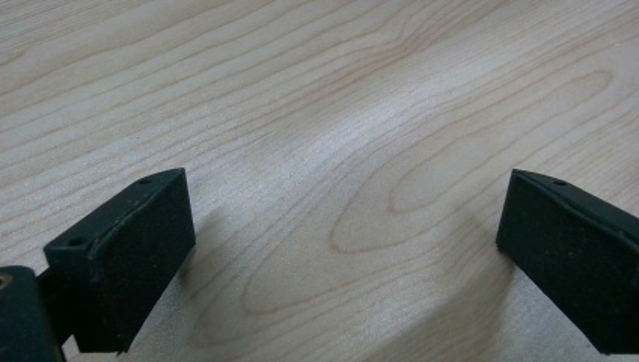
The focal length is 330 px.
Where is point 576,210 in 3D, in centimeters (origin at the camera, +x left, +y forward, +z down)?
(-5.1, 6.4, 0.6)

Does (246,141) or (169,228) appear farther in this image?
(246,141)

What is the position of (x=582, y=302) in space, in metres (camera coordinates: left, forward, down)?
(-0.052, 0.063, 0.024)

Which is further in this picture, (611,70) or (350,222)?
(611,70)

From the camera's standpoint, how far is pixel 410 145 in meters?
0.109

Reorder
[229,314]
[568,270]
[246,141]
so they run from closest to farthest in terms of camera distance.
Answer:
[568,270] < [229,314] < [246,141]

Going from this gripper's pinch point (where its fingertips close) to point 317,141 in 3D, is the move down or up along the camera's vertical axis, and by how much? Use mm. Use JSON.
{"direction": "up", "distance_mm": 20}

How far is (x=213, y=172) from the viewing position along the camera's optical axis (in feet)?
0.342

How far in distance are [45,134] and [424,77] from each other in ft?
0.441

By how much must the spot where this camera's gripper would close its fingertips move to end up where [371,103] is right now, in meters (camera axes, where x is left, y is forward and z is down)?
(-0.008, 0.004, -0.034)

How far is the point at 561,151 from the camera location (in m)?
0.109

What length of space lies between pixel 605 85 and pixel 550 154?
4.2 cm

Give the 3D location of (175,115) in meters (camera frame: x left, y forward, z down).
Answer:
(0.050, 0.113, -0.023)

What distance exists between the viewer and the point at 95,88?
0.118 m

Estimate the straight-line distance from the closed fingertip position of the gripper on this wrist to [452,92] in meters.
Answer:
0.055

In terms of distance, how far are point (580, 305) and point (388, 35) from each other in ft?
0.357

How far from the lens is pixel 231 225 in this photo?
9.7 centimetres

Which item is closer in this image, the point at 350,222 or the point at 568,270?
the point at 568,270

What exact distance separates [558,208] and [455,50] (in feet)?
0.271

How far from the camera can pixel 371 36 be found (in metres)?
0.130

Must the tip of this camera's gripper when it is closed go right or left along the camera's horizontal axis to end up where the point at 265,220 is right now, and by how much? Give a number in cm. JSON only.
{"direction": "left", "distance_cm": 2.6}

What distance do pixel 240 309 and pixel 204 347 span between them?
0.041 feet

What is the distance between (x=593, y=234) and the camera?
6.0 cm

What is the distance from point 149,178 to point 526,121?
12.0 centimetres

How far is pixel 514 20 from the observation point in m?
0.135

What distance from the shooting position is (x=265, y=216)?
0.323ft

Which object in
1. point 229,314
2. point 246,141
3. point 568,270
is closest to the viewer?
point 568,270
